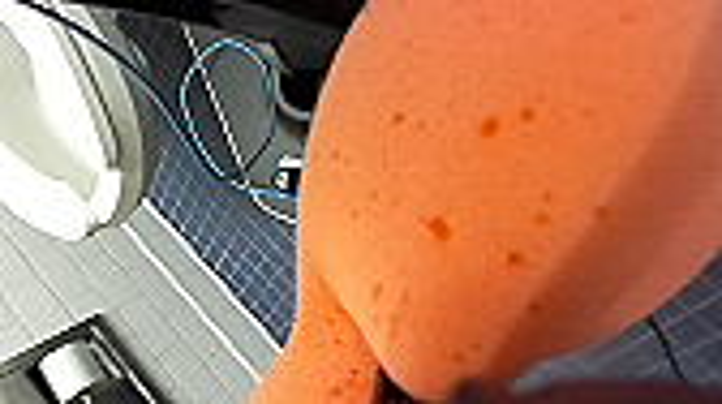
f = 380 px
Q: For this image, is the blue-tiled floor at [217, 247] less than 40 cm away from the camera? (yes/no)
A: no
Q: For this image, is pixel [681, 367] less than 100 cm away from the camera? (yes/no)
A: yes
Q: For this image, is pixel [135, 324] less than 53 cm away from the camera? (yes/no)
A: no
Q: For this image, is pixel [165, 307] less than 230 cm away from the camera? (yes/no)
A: yes
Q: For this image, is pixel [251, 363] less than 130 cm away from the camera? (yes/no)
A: yes
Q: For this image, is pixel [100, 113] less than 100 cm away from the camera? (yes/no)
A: yes
